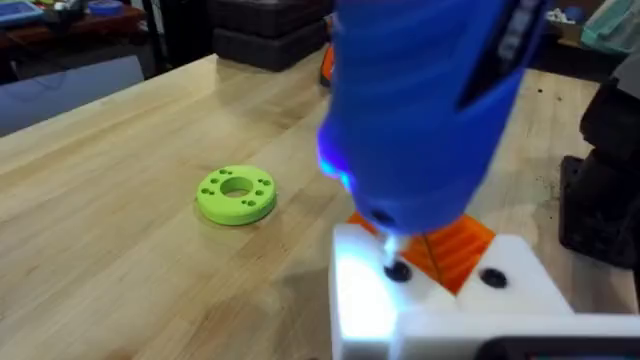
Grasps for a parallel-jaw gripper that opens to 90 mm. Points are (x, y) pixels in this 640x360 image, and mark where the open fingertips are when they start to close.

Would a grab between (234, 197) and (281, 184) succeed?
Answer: Yes

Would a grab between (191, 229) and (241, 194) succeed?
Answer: Yes

